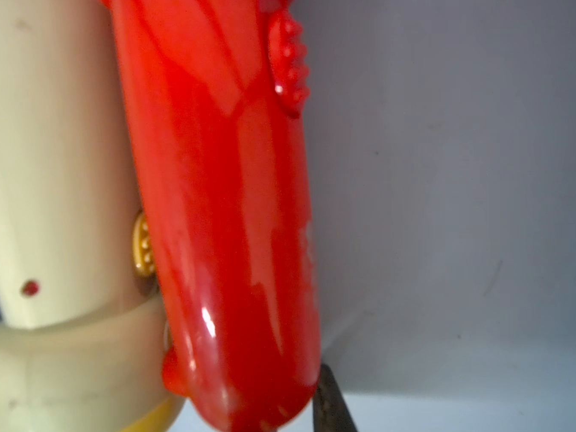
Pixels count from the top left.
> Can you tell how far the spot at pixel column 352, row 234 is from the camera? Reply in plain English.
About 8.7cm from the camera.
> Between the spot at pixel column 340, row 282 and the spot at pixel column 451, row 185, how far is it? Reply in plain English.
Roughly 4.2cm.
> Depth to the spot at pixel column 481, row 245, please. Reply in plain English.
Around 8.2cm.
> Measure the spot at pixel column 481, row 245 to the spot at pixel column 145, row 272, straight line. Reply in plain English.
Estimated: 9.1cm.
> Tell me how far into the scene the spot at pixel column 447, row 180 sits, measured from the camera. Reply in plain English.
I'd estimate 8.0cm.
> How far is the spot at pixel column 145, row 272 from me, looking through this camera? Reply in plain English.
Depth: 7.0cm.
